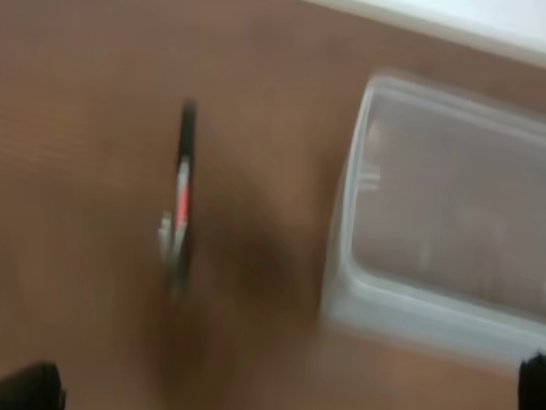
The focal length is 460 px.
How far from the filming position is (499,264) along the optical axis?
16.09 inches

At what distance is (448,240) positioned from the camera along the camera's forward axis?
413 millimetres

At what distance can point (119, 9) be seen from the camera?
0.49 metres

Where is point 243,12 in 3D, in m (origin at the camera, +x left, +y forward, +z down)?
(0.034, 0.532, -0.220)

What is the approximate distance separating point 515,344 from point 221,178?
0.845ft

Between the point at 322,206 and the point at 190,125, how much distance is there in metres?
0.14

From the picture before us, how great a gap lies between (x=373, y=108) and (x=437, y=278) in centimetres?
15.5

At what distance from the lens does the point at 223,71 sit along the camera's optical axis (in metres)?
0.47

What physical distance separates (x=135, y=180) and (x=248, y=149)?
105 mm

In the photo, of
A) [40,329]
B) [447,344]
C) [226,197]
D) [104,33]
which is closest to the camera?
[40,329]

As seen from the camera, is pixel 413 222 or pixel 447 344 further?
pixel 413 222

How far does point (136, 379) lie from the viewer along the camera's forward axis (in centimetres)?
30.4

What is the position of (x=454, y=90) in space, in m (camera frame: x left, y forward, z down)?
(-0.212, 0.531, -0.134)

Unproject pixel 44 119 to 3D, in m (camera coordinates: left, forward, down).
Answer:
(0.195, 0.403, -0.073)

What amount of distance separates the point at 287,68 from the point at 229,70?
63mm

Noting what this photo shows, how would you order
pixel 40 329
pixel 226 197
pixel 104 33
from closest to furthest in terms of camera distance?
1. pixel 40 329
2. pixel 226 197
3. pixel 104 33

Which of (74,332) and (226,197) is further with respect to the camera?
(226,197)

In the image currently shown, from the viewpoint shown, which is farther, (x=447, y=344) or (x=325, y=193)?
(x=325, y=193)

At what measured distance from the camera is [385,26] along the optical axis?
57.2cm

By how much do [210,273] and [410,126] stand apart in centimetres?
20.1

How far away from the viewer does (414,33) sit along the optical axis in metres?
0.57

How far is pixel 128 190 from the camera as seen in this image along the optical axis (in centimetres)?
38.0

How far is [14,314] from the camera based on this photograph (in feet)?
1.03
